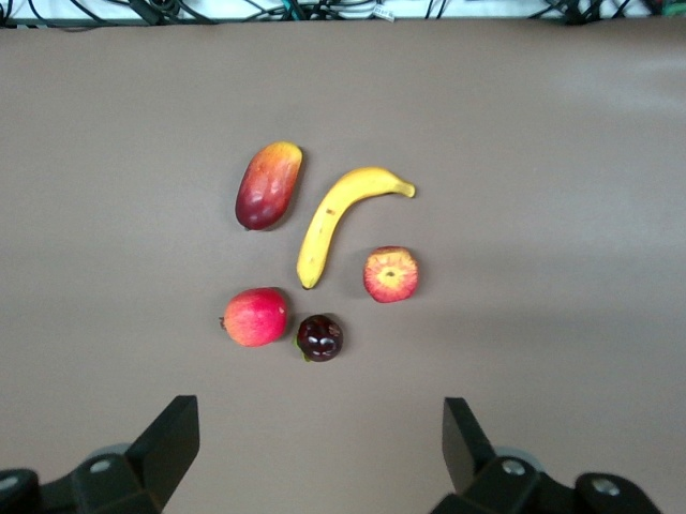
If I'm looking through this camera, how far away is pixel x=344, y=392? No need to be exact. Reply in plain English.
Depth: 57 cm.

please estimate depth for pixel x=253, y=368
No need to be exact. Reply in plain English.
It's about 58 cm away.

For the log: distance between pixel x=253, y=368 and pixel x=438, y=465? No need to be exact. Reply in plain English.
Looks like 29 cm.

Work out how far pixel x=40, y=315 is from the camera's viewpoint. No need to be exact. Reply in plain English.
61 cm.

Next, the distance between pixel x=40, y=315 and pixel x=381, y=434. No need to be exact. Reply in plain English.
roughly 53 cm

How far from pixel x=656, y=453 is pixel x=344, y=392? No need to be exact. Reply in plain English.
It comes to 42 cm.

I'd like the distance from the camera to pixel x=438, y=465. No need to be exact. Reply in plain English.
Around 57 cm.

